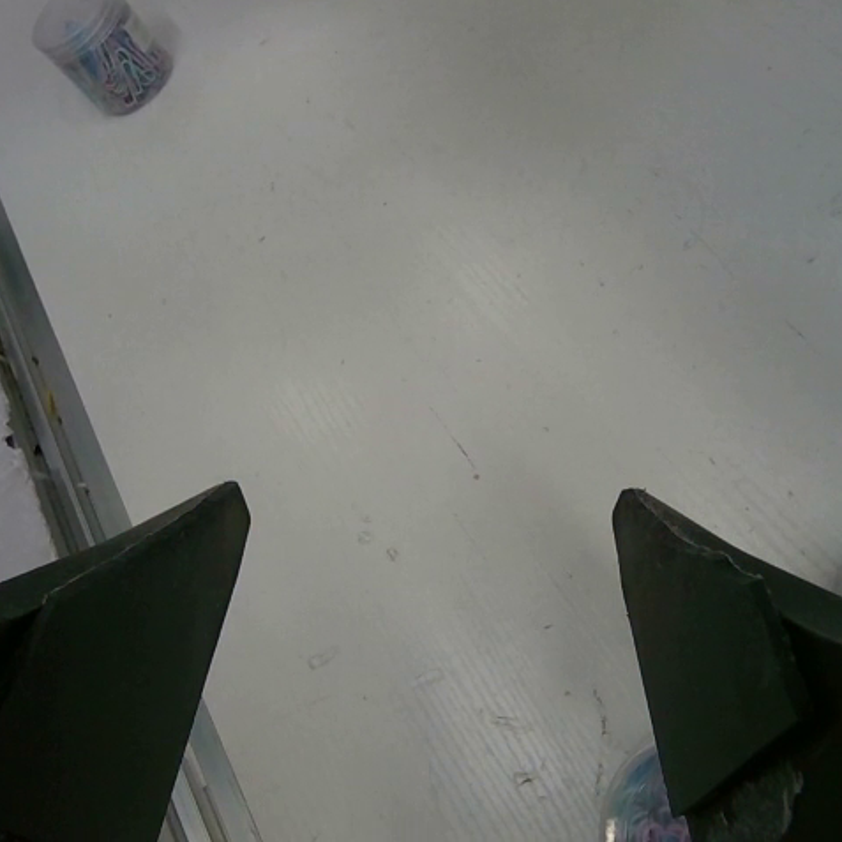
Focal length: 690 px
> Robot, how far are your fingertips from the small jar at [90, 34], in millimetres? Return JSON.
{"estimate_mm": 416}
